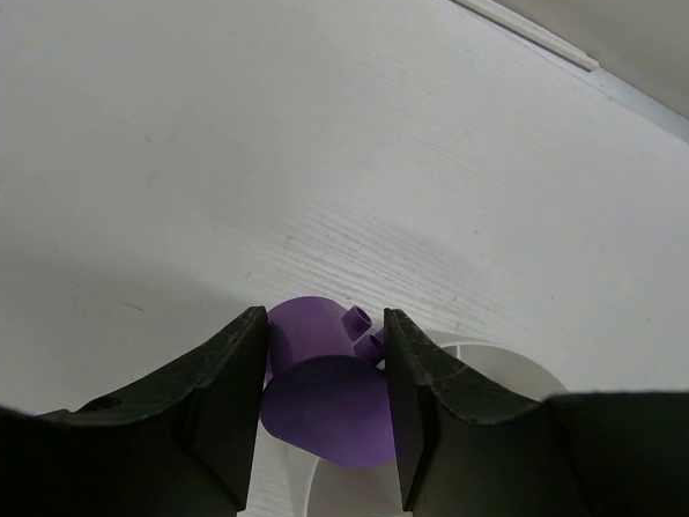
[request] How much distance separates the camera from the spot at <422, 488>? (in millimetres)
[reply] 81
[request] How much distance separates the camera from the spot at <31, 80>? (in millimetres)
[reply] 254
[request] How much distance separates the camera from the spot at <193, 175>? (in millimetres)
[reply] 272
